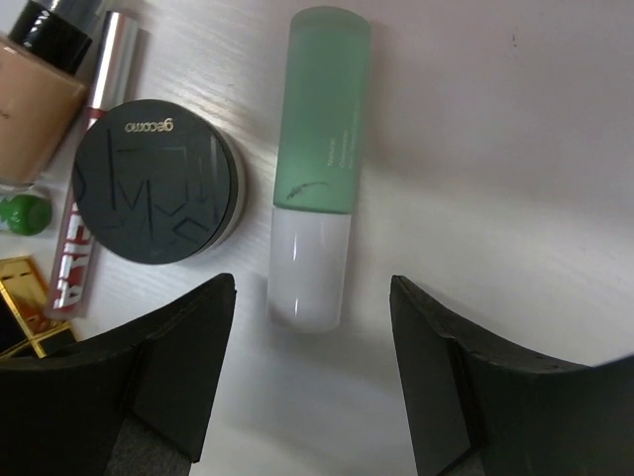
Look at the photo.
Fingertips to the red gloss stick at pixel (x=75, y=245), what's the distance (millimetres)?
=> Approximately 104 mm.
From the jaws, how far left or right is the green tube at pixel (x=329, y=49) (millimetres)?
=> It comes to 7 mm to the right.
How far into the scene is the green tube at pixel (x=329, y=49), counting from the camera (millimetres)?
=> 141 mm, roughly.
